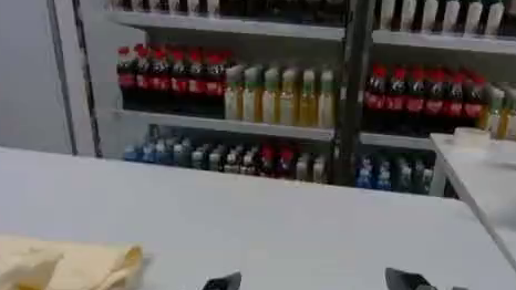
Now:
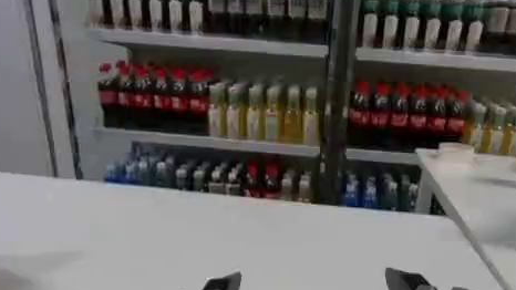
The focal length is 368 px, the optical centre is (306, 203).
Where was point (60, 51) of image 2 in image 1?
[80, 33]
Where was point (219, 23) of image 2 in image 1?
[236, 6]
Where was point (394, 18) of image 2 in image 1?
[413, 0]
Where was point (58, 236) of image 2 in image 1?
[86, 210]
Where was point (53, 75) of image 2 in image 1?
[73, 57]
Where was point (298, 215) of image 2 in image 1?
[313, 195]
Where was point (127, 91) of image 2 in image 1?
[145, 73]
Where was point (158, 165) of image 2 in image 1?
[175, 147]
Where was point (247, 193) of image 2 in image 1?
[261, 175]
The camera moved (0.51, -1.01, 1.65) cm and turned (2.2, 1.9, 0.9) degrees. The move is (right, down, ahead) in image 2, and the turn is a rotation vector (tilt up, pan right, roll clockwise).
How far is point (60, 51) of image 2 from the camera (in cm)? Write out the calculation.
Same point in image 1: (80, 33)
Lens distortion: small
With the camera's turn undone = (80, 33) rotated by (-2.2, -1.9, -0.9) degrees = (64, 50)
Parallax in x = 64 - 60 = 4 px, too small to triangulate
Depth by eye: about 125.3 cm
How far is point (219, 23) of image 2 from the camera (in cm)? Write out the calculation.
Same point in image 1: (236, 6)
Lens distortion: small
With the camera's turn undone = (236, 6) rotated by (-2.2, -1.9, -0.9) degrees = (222, 24)
Parallax in x = 222 - 219 = 3 px, too small to triangulate
Depth by eye: about 132.4 cm
